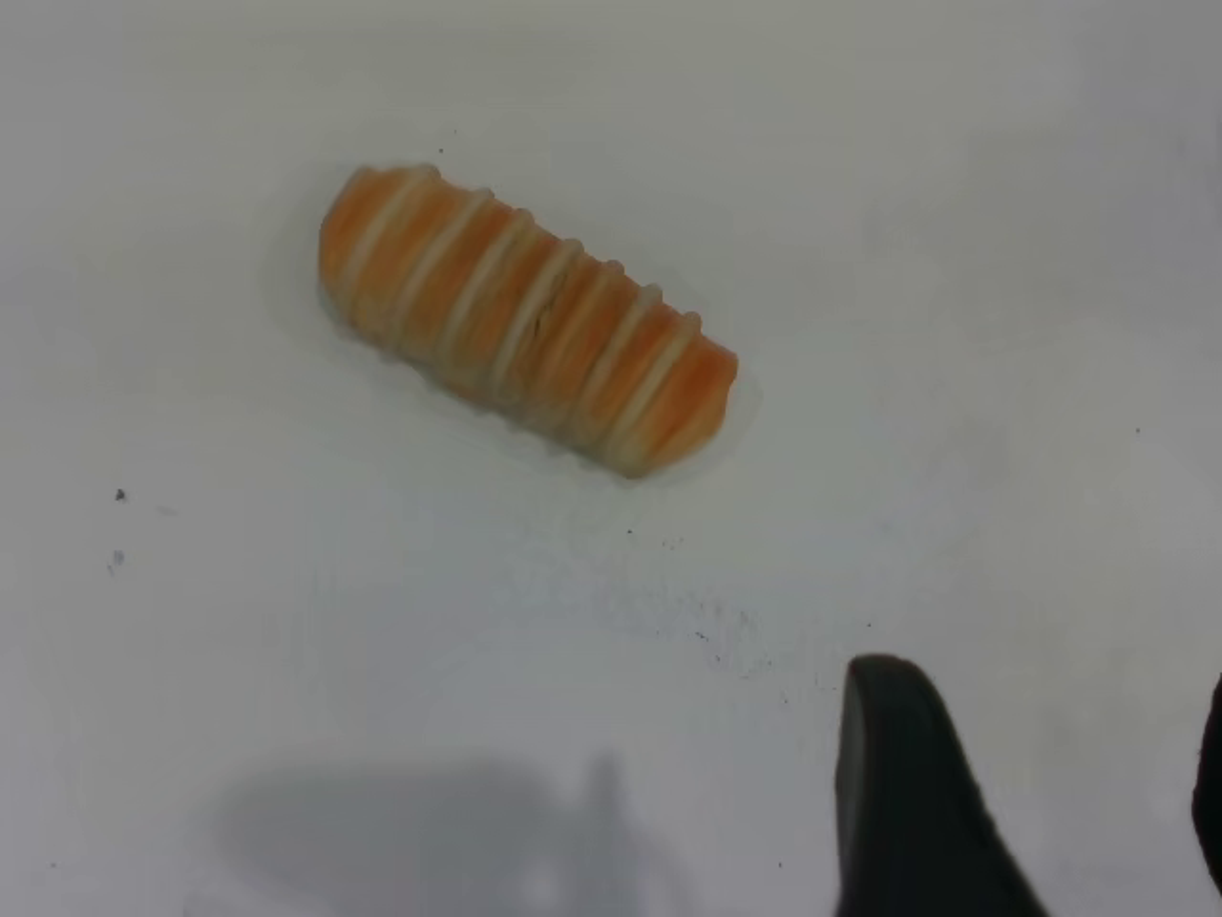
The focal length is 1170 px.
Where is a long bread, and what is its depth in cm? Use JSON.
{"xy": [526, 318], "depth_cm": 34.1}
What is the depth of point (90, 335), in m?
0.363
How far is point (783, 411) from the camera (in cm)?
38.8
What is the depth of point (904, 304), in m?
0.409
